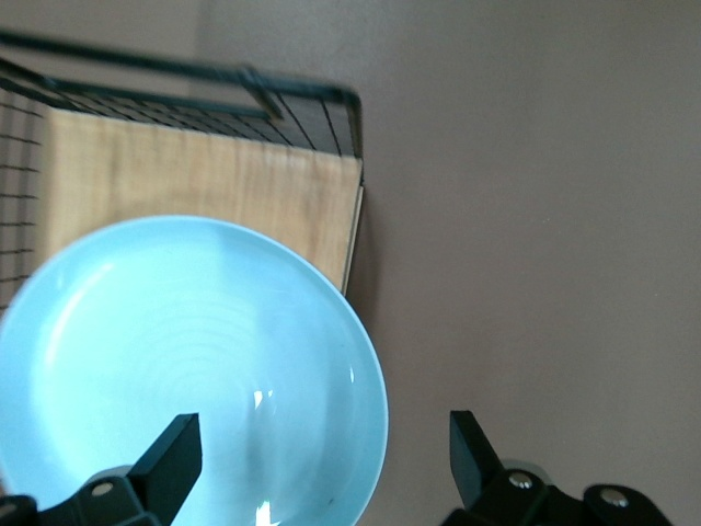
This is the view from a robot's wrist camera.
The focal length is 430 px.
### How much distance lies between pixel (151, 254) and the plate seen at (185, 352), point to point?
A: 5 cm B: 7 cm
A

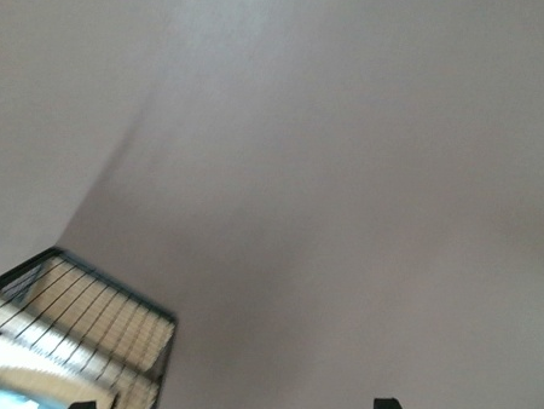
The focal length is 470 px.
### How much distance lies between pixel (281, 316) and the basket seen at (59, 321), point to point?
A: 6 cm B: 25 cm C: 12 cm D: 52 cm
B

